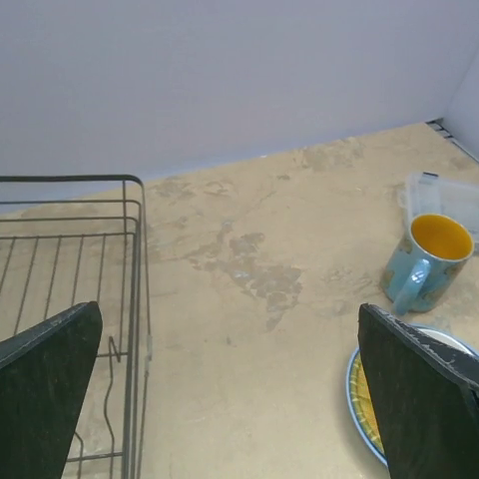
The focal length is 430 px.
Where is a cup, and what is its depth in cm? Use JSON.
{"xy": [406, 281], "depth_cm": 52.5}
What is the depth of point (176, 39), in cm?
60.4
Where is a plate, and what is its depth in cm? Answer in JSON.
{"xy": [359, 401], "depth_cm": 48.3}
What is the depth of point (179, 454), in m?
0.451
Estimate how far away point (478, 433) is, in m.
0.072
